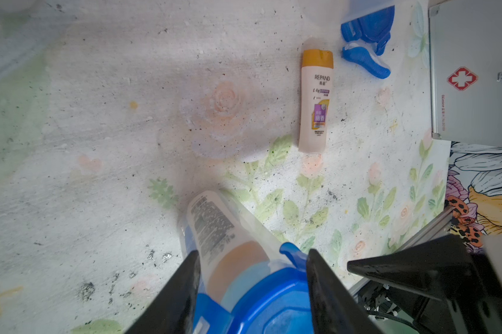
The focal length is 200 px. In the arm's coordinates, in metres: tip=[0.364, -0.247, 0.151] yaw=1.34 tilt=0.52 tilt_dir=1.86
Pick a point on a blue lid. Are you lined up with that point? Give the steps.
Blue lid: pixel (272, 308)
Going straight down, the gripper lands at: (197, 172)
Gap right in the image ~ 0.008 m
Gap up in the image ~ -0.024 m
Image right, in the arm's axes = (cos(yaw), sin(yaw)) = (cos(1.34), sin(1.34)) = (0.229, 0.973)
Image up, in the arm's axes = (-sin(yaw), cos(yaw)) = (-0.973, 0.229)
Move = gap right * image right + gap up * image up = 0.008 * (0.229, 0.973) + (-0.024) * (-0.973, 0.229) = (0.025, 0.002) m
Goal = tip + move = (0.364, -0.247) + (0.025, 0.002) = (0.389, -0.245) m
Length of the move = sqrt(0.025**2 + 0.002**2) = 0.025 m
Lined up (within 0.02 m)? 0.025 >= 0.02, so no
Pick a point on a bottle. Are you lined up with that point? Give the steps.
Bottle: pixel (317, 60)
Going straight down, the gripper lands at: (197, 172)
Gap right in the image ~ 0.145 m
Gap up in the image ~ 0.114 m
Image right, in the arm's axes = (cos(yaw), sin(yaw)) = (cos(1.34), sin(1.34)) = (0.229, 0.973)
Image up, in the arm's axes = (-sin(yaw), cos(yaw)) = (-0.973, 0.229)
Move = gap right * image right + gap up * image up = 0.145 * (0.229, 0.973) + 0.114 * (-0.973, 0.229) = (-0.078, 0.167) m
Goal = tip + move = (0.364, -0.247) + (-0.078, 0.167) = (0.286, -0.080) m
Length of the move = sqrt((-0.078)**2 + 0.167**2) = 0.184 m
Lined up (within 0.02 m)? 0.184 >= 0.02, so no
